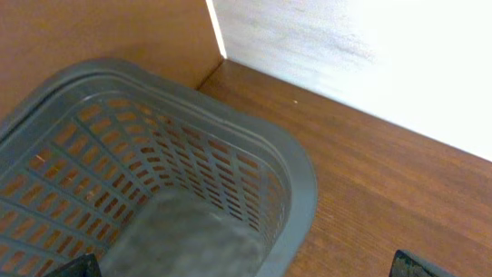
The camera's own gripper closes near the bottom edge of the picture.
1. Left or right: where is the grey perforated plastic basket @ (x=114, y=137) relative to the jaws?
The grey perforated plastic basket @ (x=114, y=137)? left.
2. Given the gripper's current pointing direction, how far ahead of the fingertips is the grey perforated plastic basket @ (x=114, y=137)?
About 0.301 m along the axis.
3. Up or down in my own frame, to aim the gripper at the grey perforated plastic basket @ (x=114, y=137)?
Move the gripper down.
